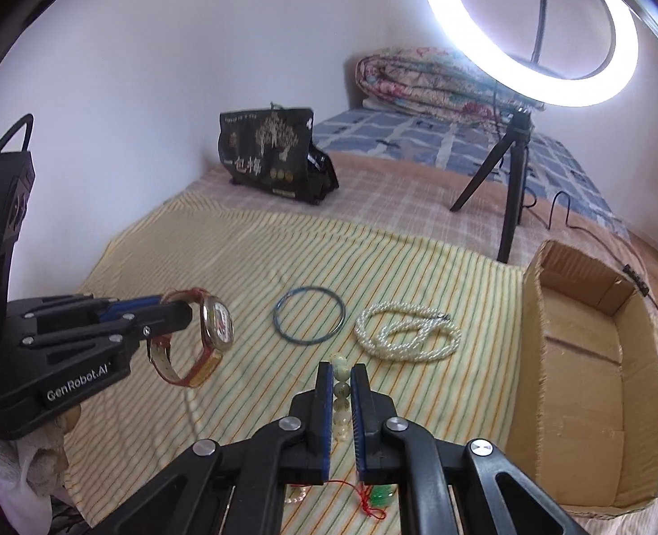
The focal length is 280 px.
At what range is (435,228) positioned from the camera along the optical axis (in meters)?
0.352

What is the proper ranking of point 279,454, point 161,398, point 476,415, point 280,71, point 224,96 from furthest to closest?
point 280,71
point 224,96
point 161,398
point 476,415
point 279,454

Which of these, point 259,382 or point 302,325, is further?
point 302,325

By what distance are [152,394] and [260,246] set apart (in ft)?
0.716

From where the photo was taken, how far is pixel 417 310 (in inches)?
9.89

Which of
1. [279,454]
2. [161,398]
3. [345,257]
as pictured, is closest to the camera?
[279,454]

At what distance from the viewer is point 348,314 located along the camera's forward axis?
0.259m

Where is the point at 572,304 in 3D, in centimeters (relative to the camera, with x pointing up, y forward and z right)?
(-3.4, 22.9, 28.6)

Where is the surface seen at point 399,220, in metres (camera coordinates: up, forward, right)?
(0.065, 0.367, 0.095)

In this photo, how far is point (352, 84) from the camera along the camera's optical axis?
3.306 feet

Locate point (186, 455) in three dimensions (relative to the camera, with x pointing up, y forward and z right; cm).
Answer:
(-5.1, 5.6, -4.1)

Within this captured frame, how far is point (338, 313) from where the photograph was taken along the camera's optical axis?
262mm

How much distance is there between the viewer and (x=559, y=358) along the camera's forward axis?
18.7cm

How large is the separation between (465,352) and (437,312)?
0.160 ft

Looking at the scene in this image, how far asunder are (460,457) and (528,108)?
115.5 cm

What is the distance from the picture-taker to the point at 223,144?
0.462m

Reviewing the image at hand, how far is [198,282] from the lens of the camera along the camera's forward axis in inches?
12.10

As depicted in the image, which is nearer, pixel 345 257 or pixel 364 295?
pixel 364 295

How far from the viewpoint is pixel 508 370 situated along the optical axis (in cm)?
19.5

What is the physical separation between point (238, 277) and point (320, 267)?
0.095 meters

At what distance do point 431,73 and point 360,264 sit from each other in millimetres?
964

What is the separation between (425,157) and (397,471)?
2.096ft

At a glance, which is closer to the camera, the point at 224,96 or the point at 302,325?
the point at 302,325
